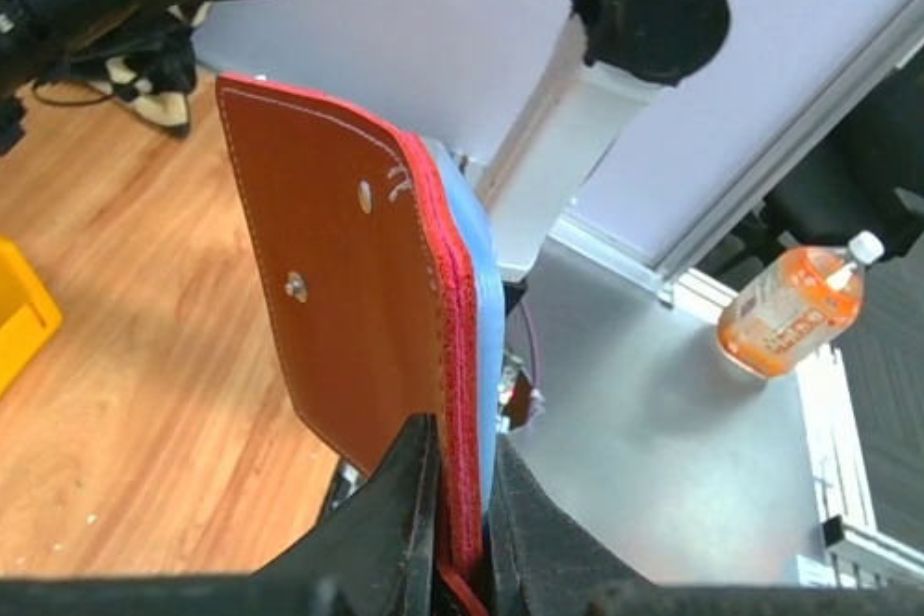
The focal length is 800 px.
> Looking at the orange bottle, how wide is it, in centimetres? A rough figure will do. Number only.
10
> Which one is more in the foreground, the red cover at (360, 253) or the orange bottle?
red cover
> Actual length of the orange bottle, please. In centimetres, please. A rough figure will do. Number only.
20
